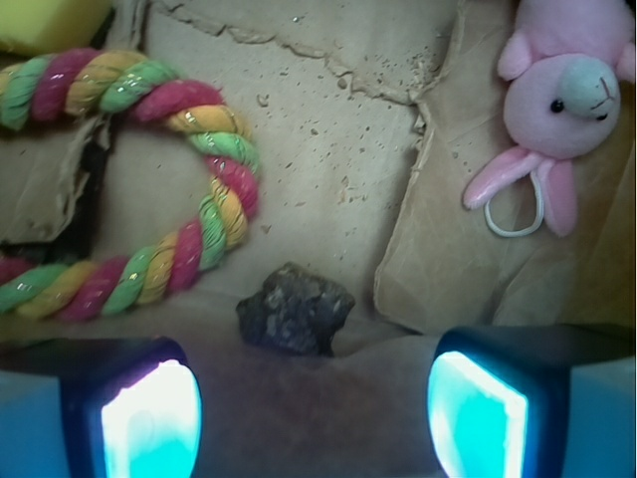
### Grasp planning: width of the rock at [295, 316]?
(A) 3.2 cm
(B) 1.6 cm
(A)

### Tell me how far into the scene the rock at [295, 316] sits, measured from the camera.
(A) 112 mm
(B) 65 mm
(A)

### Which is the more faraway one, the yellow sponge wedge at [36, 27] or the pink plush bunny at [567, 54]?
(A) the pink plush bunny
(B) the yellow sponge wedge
(A)

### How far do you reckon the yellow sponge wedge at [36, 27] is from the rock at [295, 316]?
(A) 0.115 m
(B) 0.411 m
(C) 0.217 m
(A)

